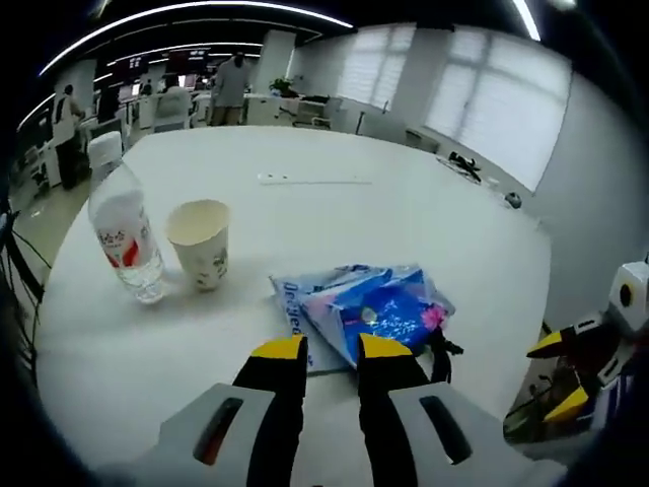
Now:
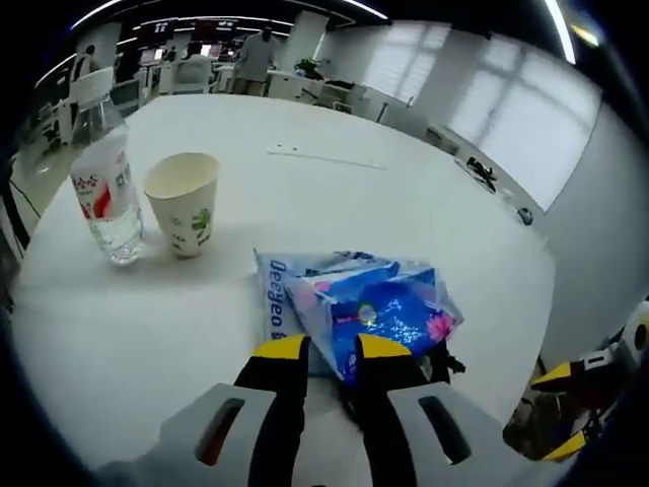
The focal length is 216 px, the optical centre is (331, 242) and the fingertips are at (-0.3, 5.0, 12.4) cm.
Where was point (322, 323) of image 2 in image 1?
[336, 326]
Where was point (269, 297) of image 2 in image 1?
[288, 313]
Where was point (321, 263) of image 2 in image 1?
[325, 279]
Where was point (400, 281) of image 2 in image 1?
[393, 285]
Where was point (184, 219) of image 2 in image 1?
[206, 259]
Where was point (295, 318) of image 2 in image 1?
[311, 326]
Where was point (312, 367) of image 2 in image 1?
[327, 365]
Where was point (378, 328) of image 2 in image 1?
[380, 325]
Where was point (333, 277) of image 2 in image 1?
[337, 289]
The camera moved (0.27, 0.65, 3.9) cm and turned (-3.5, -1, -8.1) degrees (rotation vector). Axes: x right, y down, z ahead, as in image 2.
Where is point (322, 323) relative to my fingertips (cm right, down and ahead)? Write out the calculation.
Match in image 1: (336, 326)
Lens distortion: too large to triangulate
Depth by eye ≈ 13.2 cm
Right of the camera ≈ -0.6 cm
Down from the camera ≈ 5.2 cm
From the fingertips = (right, down, depth) − fingertips = (-0.6, 5.2, 13.2) − (-0.3, 5.0, 12.4) = (-0.3, 0.2, 0.8) cm
Between the fingers? maybe
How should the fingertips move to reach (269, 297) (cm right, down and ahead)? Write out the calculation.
Match in image 1: (288, 313)
Lens distortion: small
Corrected for the turn = (288, 313) rotated by (3.5, 1, 8.1) degrees = (284, 292)
Shift in x = 284 − 269 = 15 px
Pixels from centre = 284 − 331 = -47 px
Depth = (focal length × move right − pixels from centre × move ahead) / shift = (216 × 0.27 − (-47) × 3.9) / 15 = (58.32 − (-183.3)) / 15 = 241.62 / 15 = 16.1 cm
Right of the camera ≈ -4.9 cm
Down from the camera ≈ 4.3 cm
From the fingertips = (right, down, depth) − fingertips = (-4.9, 4.3, 16.1) − (-0.3, 5.0, 12.4) = (-4.6, -0.7, 3.7) cm
Between the fingers? no
